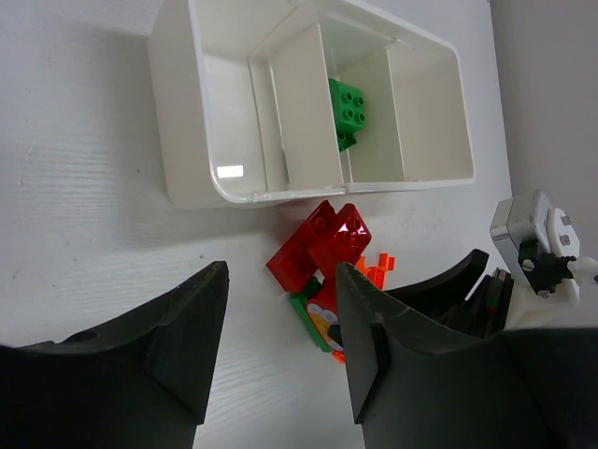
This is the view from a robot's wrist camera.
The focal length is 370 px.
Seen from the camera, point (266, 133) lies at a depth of 313 millimetres.
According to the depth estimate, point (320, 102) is 280 millimetres from the camera.
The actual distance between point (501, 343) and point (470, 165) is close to 368 millimetres.
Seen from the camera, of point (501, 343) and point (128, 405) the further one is point (128, 405).
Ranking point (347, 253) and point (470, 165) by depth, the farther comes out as point (470, 165).
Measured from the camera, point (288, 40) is 294 millimetres away.
